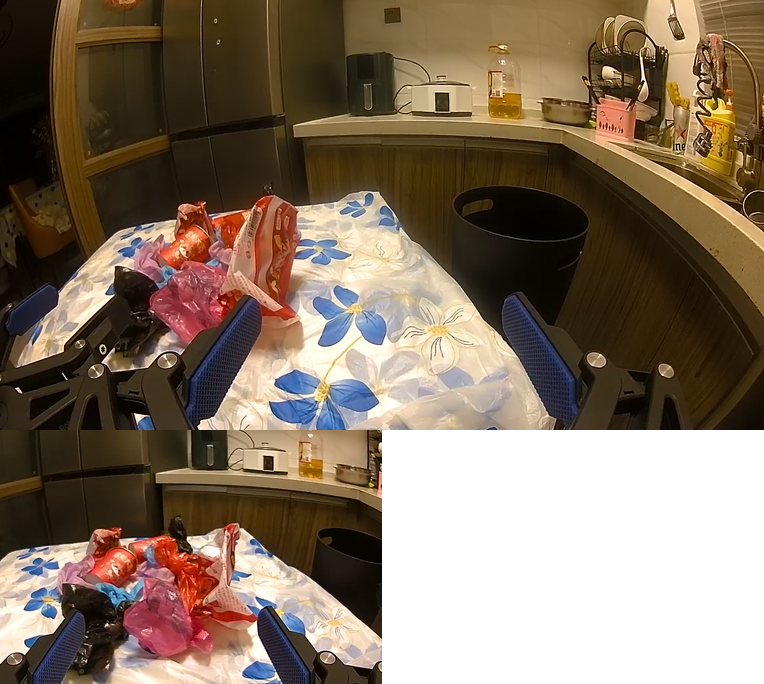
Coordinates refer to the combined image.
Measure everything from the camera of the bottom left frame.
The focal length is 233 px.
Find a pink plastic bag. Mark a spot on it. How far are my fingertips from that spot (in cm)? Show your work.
Where the fingertips would meet: pixel (171, 609), depth ≈ 13.1 cm
Pink plastic bag: pixel (165, 623), depth ≈ 25.2 cm
Ahead = object depth − fingertip depth = 25.2 − 13.1 = 12.1 cm
Right of the fingertips ≈ -0.7 cm
Down from the fingertips ≈ 4.9 cm
Straight-line distance = √(ahead² + right² + down²) = √(12.1² + (-0.7)² + 4.9²) = 13.1 cm
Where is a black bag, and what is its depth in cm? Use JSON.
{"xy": [94, 623], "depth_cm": 26.5}
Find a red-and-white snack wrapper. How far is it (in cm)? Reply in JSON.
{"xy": [222, 589], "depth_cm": 24.7}
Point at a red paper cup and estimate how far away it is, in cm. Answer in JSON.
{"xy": [114, 566], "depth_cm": 38.4}
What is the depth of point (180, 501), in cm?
110.8
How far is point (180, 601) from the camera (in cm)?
26.1
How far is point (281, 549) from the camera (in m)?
1.016
